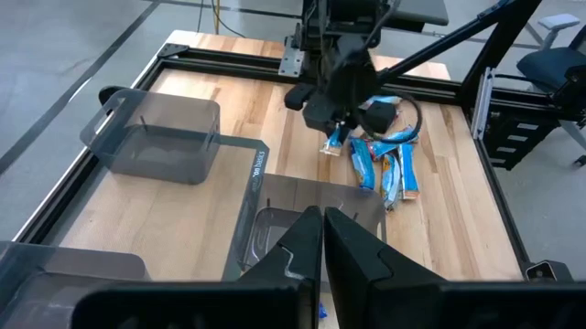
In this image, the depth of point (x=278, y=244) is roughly 7.6 cm.
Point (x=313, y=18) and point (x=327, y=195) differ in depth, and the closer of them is point (x=327, y=195).
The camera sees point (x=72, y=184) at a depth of 48.0 cm.
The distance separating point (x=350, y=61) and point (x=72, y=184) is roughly 47.4 cm.
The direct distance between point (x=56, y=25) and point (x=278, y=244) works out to 326.6 cm.
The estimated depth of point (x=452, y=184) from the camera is 55.2 cm.
